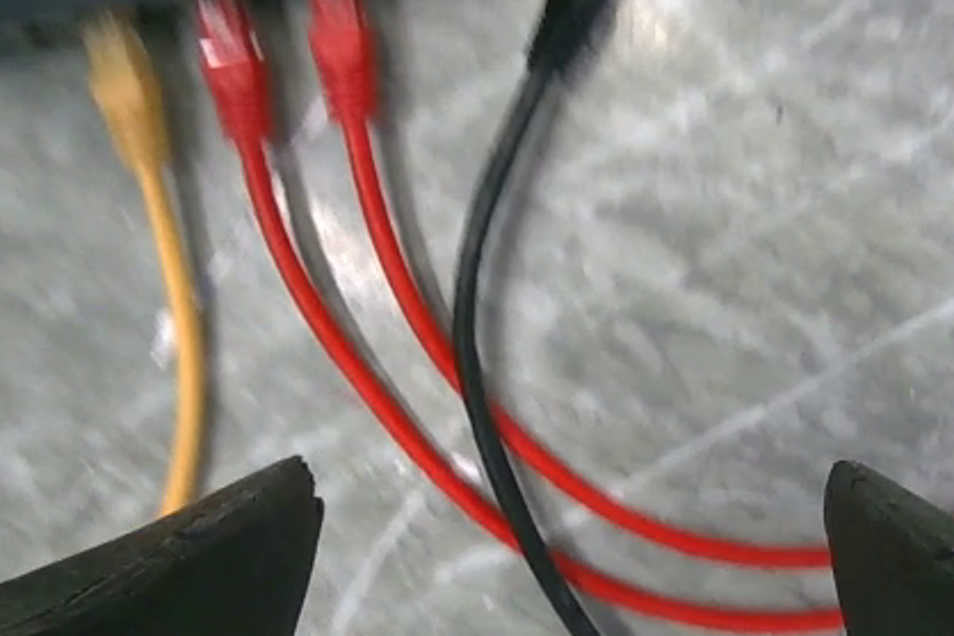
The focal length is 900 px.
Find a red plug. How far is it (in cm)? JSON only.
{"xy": [341, 37], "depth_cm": 20.7}
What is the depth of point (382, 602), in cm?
25.0
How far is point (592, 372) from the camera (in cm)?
23.2
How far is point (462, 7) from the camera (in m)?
0.219
